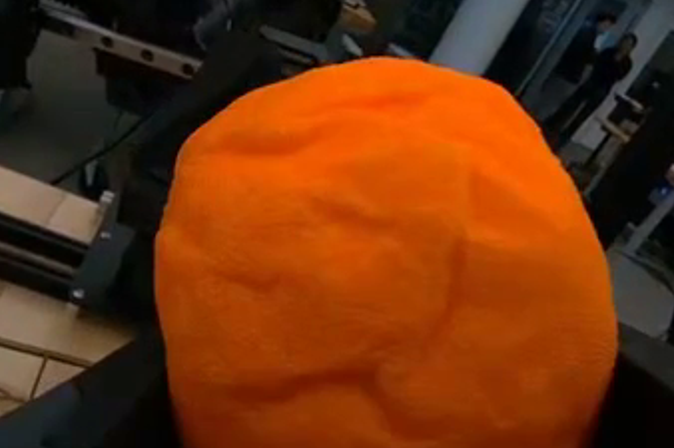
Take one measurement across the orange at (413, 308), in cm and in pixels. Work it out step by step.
Actual size ~ 5.6 cm
Edge pixels: (168, 353), (608, 273)
Apparent size = sqrt((608 - 168)**2 + (353 - 273)**2) = 447 px
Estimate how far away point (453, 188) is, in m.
0.07
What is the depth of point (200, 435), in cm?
7.8
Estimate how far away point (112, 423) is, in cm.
6.5
